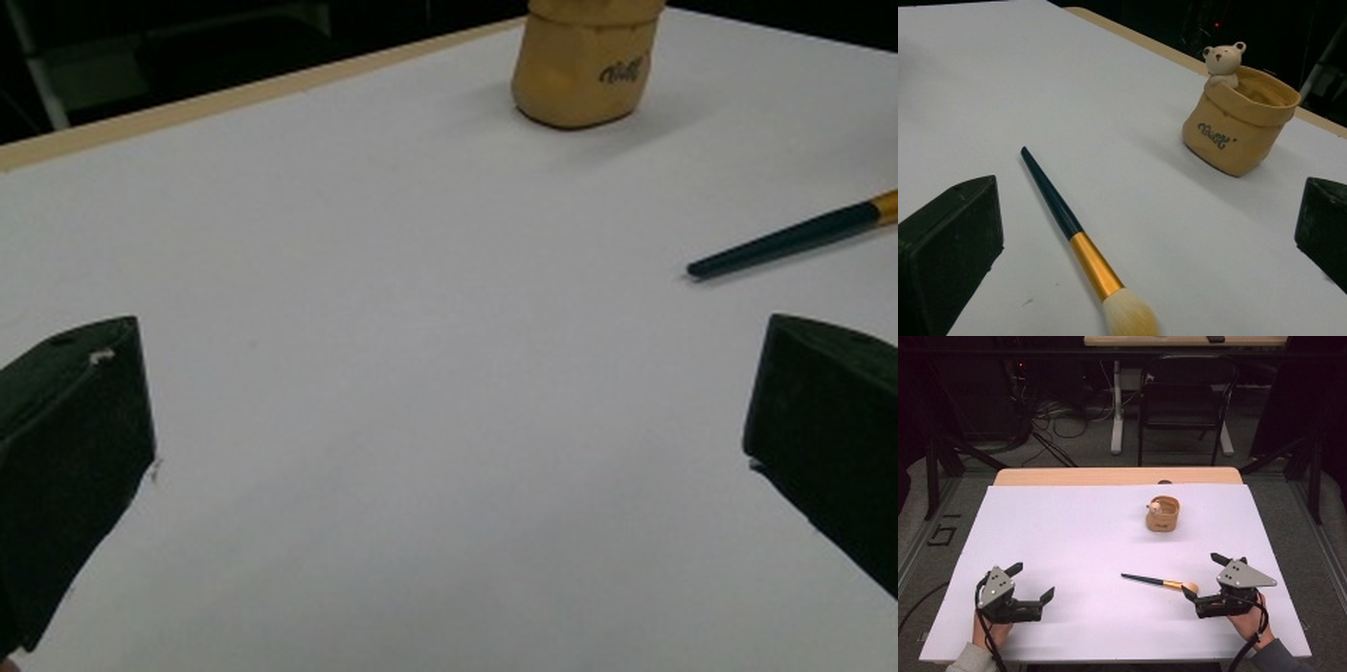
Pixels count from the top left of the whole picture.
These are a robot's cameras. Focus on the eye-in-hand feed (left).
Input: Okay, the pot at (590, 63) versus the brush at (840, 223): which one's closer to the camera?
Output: The brush.
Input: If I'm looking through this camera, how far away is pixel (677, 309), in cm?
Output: ~25.0 cm.
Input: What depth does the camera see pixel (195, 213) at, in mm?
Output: ~301 mm.
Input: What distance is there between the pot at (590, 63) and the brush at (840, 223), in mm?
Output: ~158 mm.
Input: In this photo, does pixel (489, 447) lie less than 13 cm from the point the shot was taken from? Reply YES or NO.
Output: NO.
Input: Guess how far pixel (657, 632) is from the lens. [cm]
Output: ~15.3 cm.
